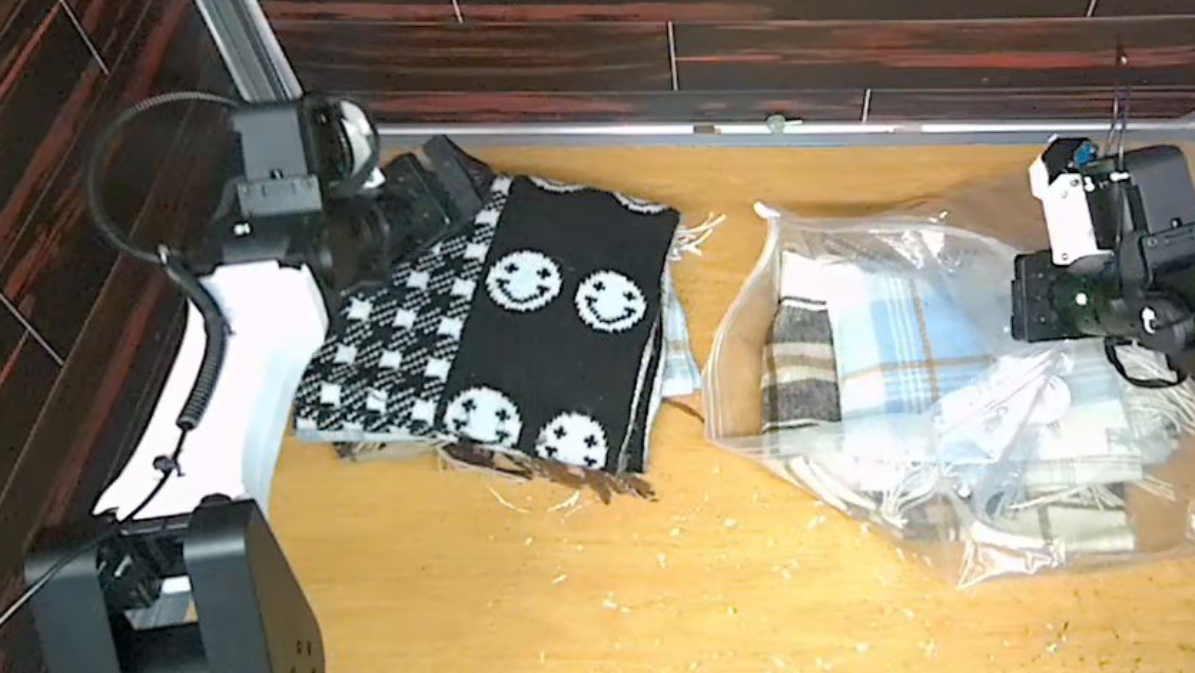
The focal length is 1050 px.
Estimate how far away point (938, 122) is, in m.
1.268
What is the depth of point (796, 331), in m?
1.020
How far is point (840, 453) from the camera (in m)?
0.923
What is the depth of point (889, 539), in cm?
90.2
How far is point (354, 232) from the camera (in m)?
0.679
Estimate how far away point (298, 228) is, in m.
0.626
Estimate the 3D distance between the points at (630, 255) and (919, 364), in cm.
29.2
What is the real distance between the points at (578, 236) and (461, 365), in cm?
18.8
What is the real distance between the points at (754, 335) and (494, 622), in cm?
34.8
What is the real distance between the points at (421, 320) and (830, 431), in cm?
37.4
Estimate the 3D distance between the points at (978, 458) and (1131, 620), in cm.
22.1
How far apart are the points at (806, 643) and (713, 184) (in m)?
0.523
